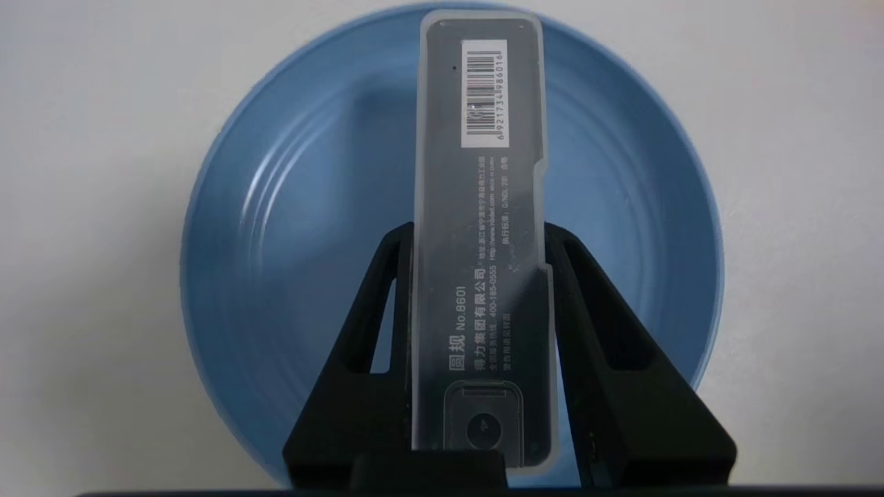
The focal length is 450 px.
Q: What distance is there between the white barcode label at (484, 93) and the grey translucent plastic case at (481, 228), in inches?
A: 1.4 in.
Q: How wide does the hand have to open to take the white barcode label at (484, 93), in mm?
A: 12 mm.
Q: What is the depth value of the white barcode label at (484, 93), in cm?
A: 11.6 cm.
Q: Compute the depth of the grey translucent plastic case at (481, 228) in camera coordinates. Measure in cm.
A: 11.1 cm.
